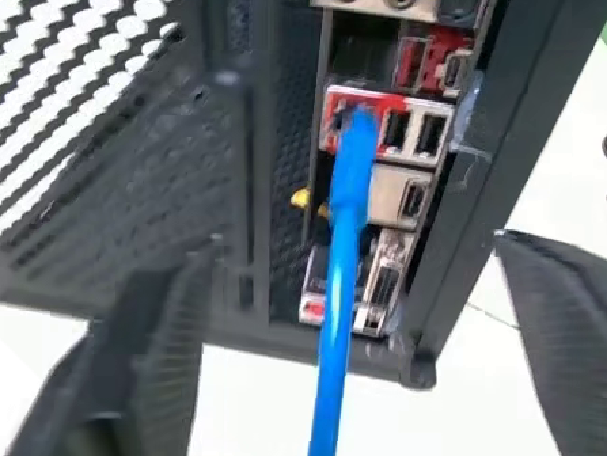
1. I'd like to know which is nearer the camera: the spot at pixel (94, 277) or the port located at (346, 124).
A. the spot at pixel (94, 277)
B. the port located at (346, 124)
B
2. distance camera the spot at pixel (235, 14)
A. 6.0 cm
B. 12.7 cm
B
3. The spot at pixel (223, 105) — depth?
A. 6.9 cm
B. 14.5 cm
B
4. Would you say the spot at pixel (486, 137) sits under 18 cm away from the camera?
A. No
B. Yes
B
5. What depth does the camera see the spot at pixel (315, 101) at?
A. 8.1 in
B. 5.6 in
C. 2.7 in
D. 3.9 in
B
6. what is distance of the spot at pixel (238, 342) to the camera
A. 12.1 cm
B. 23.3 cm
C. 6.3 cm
B
